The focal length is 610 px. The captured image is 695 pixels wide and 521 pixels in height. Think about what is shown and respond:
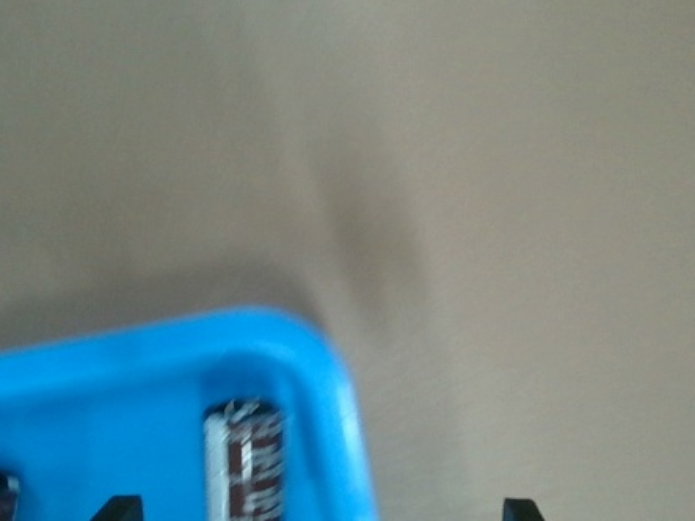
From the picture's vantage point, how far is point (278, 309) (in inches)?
9.25

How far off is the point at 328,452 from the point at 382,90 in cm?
13.3

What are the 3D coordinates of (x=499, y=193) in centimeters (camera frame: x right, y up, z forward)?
(5.9, 2.5, 23.4)

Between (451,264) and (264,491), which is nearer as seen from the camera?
(264,491)

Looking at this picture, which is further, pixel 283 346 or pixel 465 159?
pixel 465 159

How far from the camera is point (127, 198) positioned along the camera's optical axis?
0.228m

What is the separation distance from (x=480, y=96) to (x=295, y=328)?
4.37 inches

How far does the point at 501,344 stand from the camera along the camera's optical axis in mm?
240

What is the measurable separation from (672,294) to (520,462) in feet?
0.302

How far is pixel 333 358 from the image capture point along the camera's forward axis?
0.671ft

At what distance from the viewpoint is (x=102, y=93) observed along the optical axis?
225 millimetres

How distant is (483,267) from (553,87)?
7.2cm

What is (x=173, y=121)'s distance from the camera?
0.743 ft

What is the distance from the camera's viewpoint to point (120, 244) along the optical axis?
23.0cm

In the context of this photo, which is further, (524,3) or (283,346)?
(524,3)

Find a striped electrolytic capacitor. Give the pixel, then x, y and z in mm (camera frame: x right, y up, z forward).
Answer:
(248, 469), at (-34, -72, 204)

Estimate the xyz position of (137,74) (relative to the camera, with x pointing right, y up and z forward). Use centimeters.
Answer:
(-7.5, 6.6, 22.4)

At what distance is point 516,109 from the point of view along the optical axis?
0.232m
